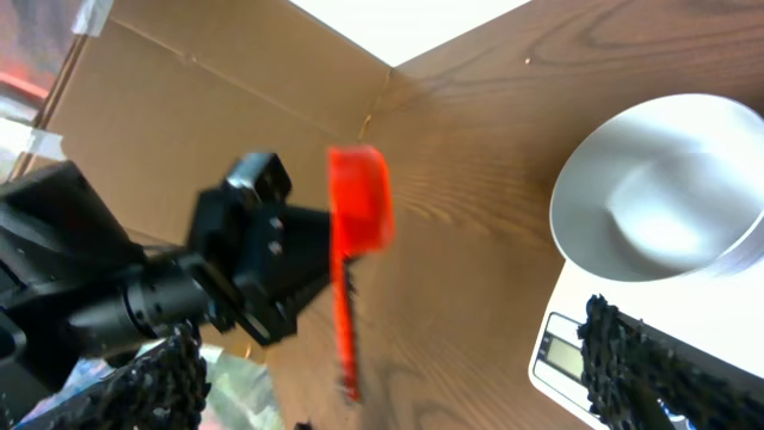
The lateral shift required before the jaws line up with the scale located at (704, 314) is 18.4cm to the right.
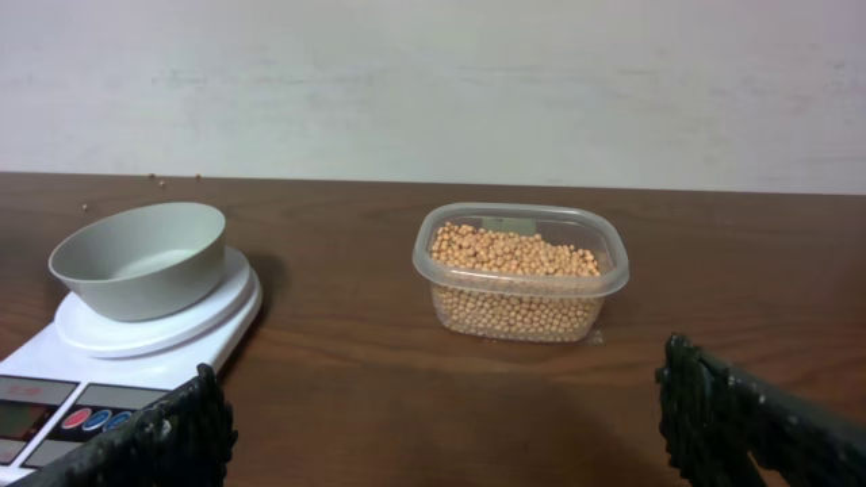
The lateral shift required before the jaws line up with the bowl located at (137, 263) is 25.6cm to the left.
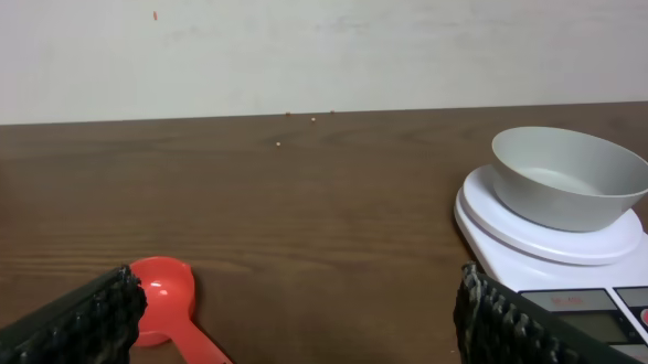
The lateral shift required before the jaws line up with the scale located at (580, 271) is 21.7cm to the right.
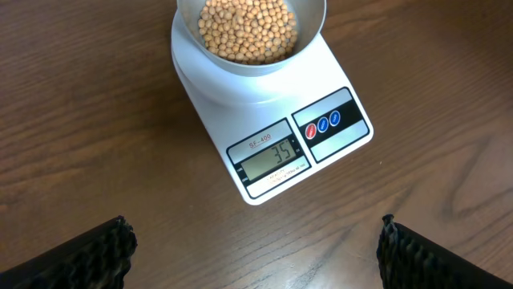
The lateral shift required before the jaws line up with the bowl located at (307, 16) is 4.5cm to the right.
